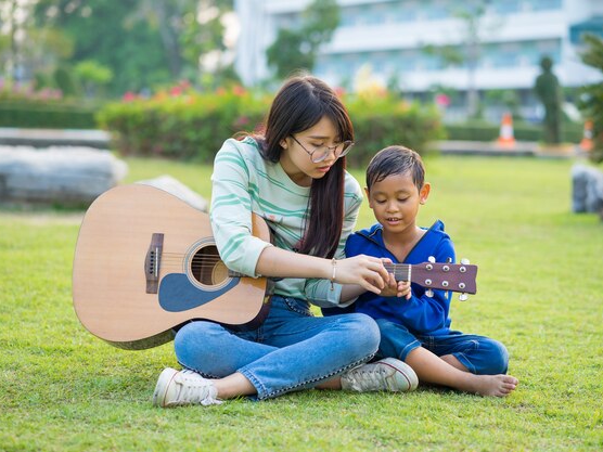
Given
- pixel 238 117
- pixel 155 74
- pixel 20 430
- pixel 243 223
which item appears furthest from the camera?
pixel 155 74

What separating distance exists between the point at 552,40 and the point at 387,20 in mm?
10483

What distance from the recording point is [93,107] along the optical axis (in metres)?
27.0

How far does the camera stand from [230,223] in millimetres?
3370

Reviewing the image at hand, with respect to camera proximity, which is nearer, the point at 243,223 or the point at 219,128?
the point at 243,223

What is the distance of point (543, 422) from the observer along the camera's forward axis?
3068 mm

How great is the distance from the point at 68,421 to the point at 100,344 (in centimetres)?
121

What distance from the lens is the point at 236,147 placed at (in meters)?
3.61

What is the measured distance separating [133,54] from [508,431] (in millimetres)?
49615

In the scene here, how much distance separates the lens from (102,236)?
12.1 feet

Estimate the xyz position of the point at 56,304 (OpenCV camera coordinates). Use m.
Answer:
(-1.37, 0.44, 4.95)

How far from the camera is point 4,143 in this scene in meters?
14.7

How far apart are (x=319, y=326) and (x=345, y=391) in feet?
0.89

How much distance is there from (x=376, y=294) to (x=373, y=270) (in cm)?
37

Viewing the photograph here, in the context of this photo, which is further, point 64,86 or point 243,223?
point 64,86

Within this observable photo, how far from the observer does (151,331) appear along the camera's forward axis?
11.3ft

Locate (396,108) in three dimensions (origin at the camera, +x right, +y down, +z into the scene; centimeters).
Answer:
(154, -190, 1429)

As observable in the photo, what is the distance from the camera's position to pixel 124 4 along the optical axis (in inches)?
1989

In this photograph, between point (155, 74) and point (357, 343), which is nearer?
point (357, 343)

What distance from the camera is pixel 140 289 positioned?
3521 millimetres

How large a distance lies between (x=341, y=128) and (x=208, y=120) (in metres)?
11.2

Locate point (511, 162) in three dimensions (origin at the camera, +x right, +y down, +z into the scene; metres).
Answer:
(4.58, -1.40, 19.16)

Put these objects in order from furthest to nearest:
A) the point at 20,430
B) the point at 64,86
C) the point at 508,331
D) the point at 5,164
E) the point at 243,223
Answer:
the point at 64,86 > the point at 5,164 > the point at 508,331 > the point at 243,223 > the point at 20,430
